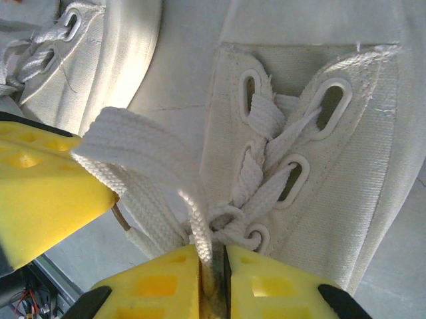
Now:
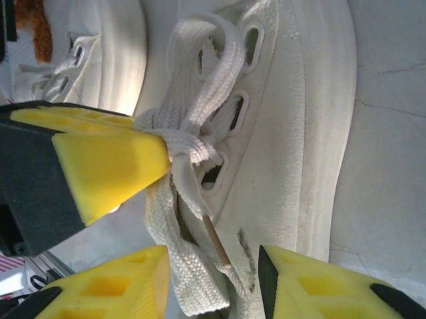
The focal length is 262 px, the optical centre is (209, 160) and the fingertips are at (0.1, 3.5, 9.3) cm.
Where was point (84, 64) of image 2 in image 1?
[78, 38]
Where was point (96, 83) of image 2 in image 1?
[91, 66]
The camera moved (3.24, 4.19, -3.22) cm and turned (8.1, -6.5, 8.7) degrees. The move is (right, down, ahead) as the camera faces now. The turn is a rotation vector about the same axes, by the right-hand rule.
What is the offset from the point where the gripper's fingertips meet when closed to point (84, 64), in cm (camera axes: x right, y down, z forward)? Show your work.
Match in image 1: (78, 38)
Lens distortion: small
Without the rotation = (78, 38) rotated by (-8.1, 6.5, -8.7) degrees = (106, 102)
Shift in y = 102 - 64 = 38 px
Pixels from centre = 102 - 160 = -58 px
Depth = (focal length * move down - pixels from centre * move ahead) / shift = (262 * 4.19 - (-58) * (-3.22)) / 38 = (1097.78 - 186.76) / 38 = 911.02 / 38 = 24.0 cm
Right of the camera ~ -11.6 cm
Down from the camera ~ -8.9 cm
From the fingertips = (right, down, depth) - fingertips = (-11.6, -8.9, 24.0) - (0.1, 3.5, 9.3) = (-11.7, -12.4, 14.7) cm
Is that point where the fingertips would close? no
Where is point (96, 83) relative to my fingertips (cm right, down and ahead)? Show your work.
Match in image 1: (91, 66)
Lens distortion: small
Without the rotation = (91, 66) rotated by (-8.1, 6.5, -8.7) degrees = (119, 124)
Shift in y = 124 - 83 = 41 px
Pixels from centre = 124 - 160 = -36 px
Depth = (focal length * move down - pixels from centre * move ahead) / shift = (262 * 4.19 - (-36) * (-3.22)) / 41 = (1097.78 - 115.92) / 41 = 981.86 / 41 = 23.9 cm
Right of the camera ~ -10.5 cm
Down from the camera ~ -7.1 cm
From the fingertips = (right, down, depth) - fingertips = (-10.5, -7.1, 23.9) - (0.1, 3.5, 9.3) = (-10.6, -10.6, 14.6) cm
Is that point where the fingertips would close? no
